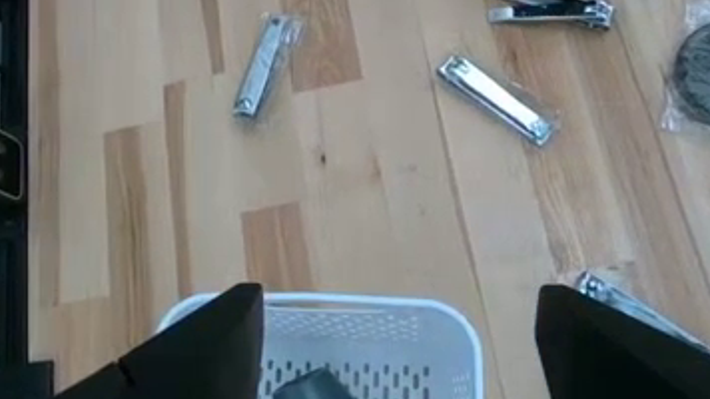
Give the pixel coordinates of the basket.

(x=322, y=310)

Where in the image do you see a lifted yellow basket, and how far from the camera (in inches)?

no lifted yellow basket visible

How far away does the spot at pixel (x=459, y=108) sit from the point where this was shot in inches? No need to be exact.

16

